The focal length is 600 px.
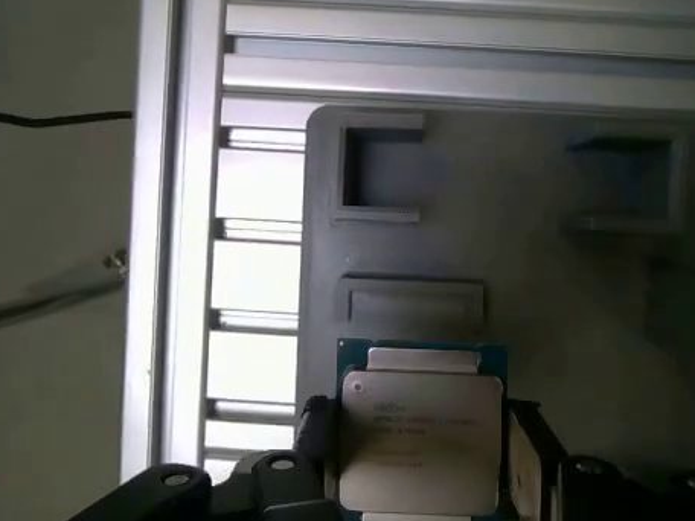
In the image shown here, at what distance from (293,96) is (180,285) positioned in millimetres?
95

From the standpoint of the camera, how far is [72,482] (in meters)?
1.143

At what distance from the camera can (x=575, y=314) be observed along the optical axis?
249mm

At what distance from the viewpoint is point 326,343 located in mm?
255

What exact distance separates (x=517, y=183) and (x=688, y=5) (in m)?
0.105

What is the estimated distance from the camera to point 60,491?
114.7 cm

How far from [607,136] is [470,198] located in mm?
59

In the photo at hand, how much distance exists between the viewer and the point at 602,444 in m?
0.252

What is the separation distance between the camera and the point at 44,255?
111.4 cm

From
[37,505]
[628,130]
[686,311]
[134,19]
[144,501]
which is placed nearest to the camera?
[144,501]

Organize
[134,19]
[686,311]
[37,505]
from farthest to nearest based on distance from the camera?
[37,505] → [134,19] → [686,311]

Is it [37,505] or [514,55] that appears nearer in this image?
[514,55]

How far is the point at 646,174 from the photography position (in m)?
0.225

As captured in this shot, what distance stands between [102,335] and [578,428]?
1.020 metres

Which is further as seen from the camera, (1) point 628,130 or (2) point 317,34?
(2) point 317,34

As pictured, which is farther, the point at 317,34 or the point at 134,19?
the point at 134,19

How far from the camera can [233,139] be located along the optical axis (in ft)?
0.854

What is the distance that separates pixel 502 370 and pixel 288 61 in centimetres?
16.1

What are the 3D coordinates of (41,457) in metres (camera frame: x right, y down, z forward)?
(-0.563, 0.364, 1.144)

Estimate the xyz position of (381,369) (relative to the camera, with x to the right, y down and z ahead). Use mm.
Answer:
(9, 29, 161)

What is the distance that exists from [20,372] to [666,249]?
117.1 centimetres

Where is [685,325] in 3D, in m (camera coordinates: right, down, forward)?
(0.142, 0.027, 0.246)

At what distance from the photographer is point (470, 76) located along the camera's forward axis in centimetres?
25.0
